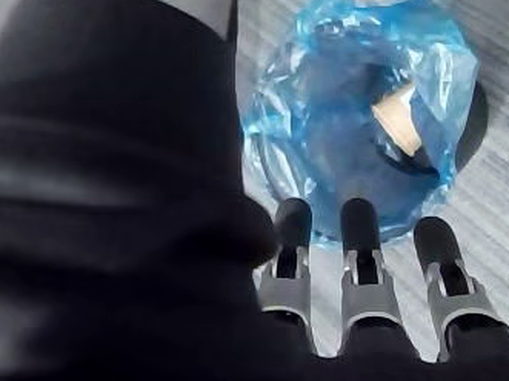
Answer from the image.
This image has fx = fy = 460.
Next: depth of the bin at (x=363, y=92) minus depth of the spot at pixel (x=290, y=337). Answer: 51.3 centimetres.
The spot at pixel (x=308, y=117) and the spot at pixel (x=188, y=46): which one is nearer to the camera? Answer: The spot at pixel (x=188, y=46).
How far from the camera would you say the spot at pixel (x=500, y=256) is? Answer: 58.8 centimetres.
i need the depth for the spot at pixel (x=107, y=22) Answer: 6.1 centimetres.
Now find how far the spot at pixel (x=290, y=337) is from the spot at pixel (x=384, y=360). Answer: 2.5 centimetres.
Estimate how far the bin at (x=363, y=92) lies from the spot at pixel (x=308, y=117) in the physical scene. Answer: 10.9 centimetres.
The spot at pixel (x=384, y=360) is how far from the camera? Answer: 8.0 centimetres.
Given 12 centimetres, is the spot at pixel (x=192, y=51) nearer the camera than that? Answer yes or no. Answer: Yes.
